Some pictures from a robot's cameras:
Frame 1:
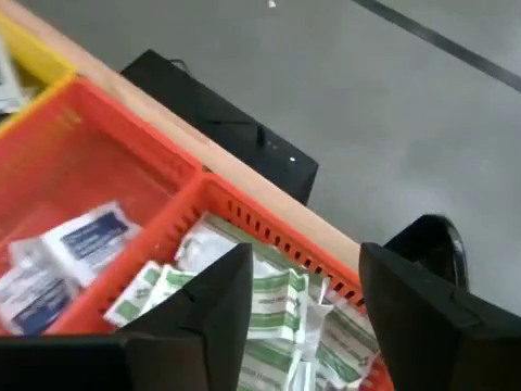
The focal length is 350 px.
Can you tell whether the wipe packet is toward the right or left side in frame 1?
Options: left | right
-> left
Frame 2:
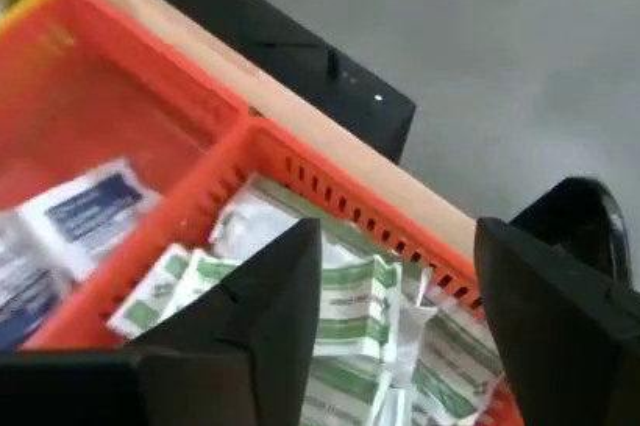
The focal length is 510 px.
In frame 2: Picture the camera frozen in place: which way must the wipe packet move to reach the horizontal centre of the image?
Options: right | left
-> right
